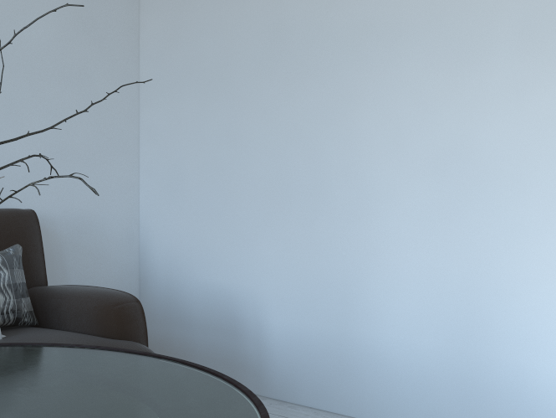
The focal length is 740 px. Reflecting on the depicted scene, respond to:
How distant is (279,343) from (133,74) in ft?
4.83

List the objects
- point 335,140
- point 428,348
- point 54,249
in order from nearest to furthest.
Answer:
1. point 428,348
2. point 335,140
3. point 54,249

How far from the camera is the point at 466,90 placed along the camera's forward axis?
269 centimetres

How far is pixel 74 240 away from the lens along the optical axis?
3311 millimetres

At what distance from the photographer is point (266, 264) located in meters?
3.22

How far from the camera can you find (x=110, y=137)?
3.47m

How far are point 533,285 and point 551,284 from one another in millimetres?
61

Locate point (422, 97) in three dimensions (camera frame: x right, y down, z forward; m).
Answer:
(0.54, -0.41, 2.79)

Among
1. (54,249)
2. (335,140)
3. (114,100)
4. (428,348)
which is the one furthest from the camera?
(114,100)

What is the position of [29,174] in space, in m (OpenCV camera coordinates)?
(-1.05, -0.15, 3.10)

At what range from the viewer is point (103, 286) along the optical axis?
11.4ft

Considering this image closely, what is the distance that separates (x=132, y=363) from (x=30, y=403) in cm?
37

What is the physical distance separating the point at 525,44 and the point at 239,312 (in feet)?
5.31

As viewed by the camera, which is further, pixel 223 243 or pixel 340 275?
pixel 223 243

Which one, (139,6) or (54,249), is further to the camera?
(139,6)

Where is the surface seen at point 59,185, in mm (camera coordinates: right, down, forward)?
(-962, -103, 3229)

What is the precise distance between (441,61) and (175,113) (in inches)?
51.6

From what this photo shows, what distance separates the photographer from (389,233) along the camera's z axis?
288 centimetres

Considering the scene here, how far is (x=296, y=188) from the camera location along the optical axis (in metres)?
3.12

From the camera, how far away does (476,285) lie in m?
2.70

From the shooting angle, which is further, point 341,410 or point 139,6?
point 139,6

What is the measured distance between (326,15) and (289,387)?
1557 mm

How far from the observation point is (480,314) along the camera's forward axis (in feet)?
8.84
